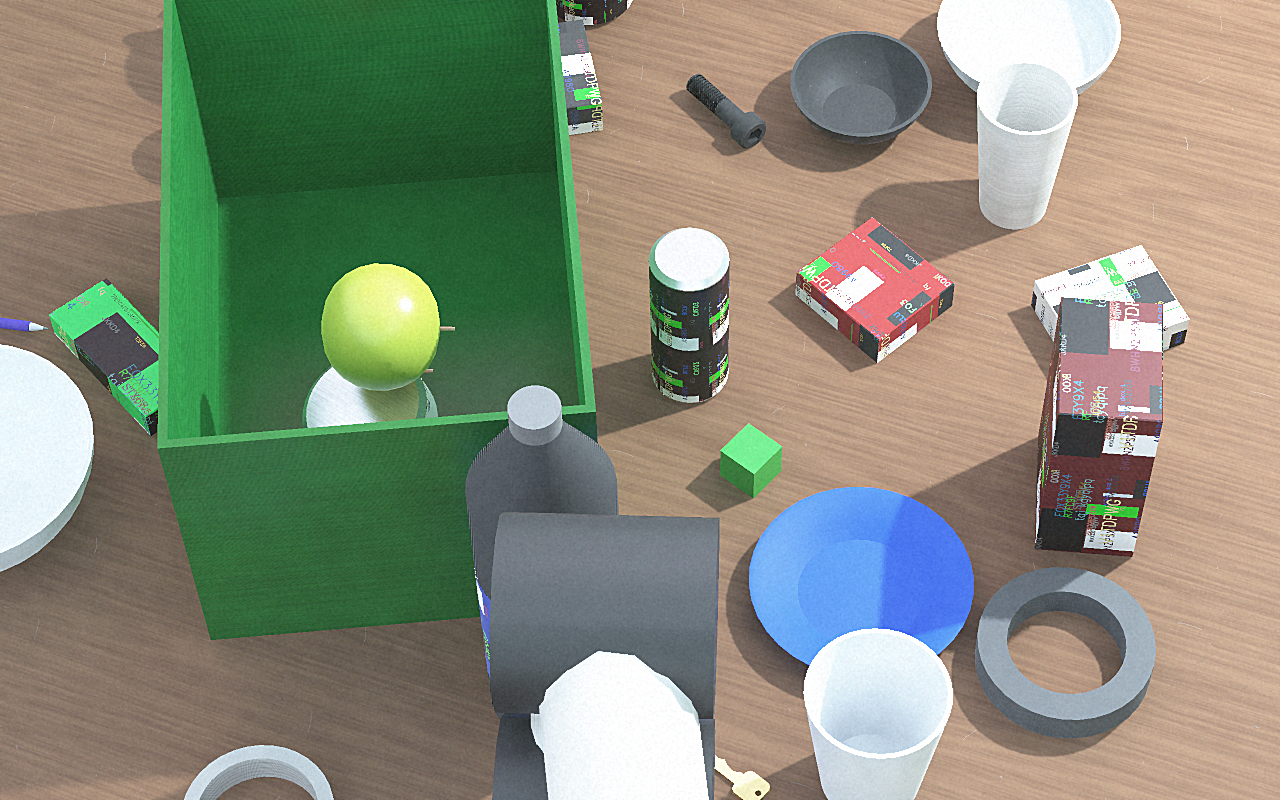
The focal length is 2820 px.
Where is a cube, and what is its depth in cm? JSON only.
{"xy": [750, 460], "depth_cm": 188.5}
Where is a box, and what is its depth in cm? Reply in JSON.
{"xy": [114, 348], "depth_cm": 195.7}
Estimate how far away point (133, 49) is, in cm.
215.4
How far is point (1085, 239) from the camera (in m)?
2.027
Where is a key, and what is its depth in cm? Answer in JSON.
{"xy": [743, 782], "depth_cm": 177.4}
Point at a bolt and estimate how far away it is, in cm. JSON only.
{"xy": [728, 112], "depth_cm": 207.9}
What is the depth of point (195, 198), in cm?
191.9
